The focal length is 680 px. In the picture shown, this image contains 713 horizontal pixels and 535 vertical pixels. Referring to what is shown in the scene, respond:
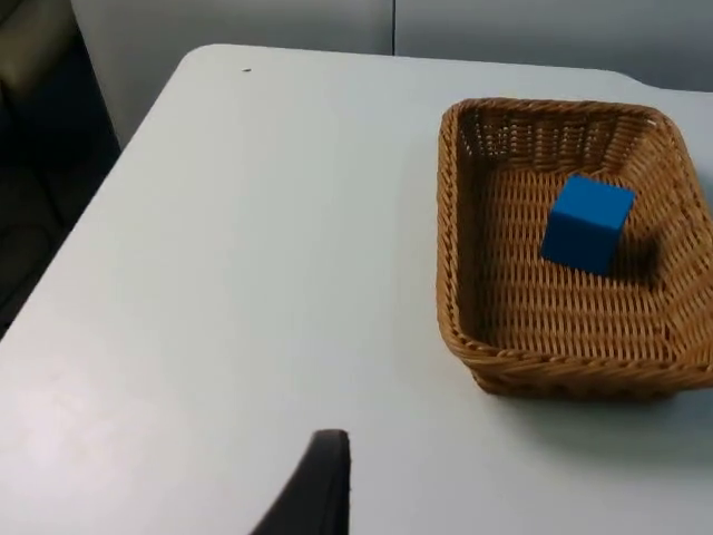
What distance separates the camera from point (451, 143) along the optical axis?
22.62 inches

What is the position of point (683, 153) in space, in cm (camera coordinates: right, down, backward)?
(26.2, -10.3, -56.0)

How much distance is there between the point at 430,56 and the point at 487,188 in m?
0.30

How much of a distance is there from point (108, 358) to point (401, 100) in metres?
0.41

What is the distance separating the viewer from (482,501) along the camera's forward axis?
42.9 cm

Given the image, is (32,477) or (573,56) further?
(573,56)

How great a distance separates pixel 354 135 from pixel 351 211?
114mm

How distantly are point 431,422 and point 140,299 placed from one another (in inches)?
9.81

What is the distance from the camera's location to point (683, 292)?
0.50 metres

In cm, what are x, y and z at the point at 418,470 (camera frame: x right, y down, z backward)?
(3.7, 12.3, -44.2)

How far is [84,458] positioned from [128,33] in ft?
2.10

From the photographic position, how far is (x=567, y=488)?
1.423ft

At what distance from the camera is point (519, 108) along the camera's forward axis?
60.9cm

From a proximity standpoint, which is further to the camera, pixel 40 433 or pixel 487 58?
pixel 487 58

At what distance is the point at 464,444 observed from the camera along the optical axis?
0.46 m

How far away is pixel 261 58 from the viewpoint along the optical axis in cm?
79.2

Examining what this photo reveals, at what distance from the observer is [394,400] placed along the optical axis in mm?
478

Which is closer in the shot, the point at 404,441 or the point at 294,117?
the point at 404,441

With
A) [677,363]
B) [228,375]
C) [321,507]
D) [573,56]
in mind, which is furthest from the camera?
[573,56]

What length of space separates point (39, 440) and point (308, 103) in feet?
1.41

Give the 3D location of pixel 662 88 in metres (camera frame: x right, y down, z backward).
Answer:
(0.324, -0.206, -0.741)

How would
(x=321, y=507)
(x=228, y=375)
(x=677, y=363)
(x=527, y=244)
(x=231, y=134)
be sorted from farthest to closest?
(x=231, y=134) → (x=527, y=244) → (x=228, y=375) → (x=677, y=363) → (x=321, y=507)

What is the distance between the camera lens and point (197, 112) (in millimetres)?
721
